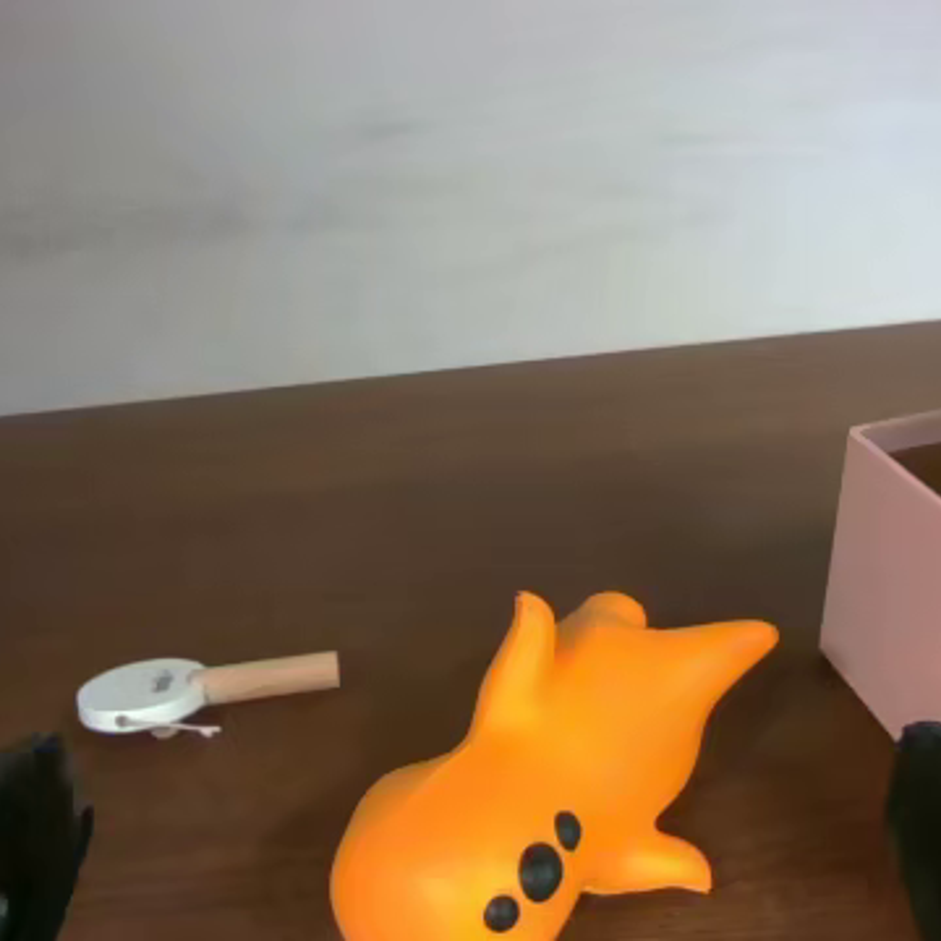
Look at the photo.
> Suppose both were swapped for identical balls at the same spots. Which ball would appear larger, the orange toy or the tan wooden handle?
The orange toy.
> Were the two exactly the same model, which would appear bigger in this gripper's view, the tan wooden handle or the orange toy?
The orange toy.
> Assuming the lens faces north, is the orange toy east or west of the tan wooden handle?
East.
> Counting the tan wooden handle and the orange toy, how many lie further right in the image than the orange toy: none or one?
None.
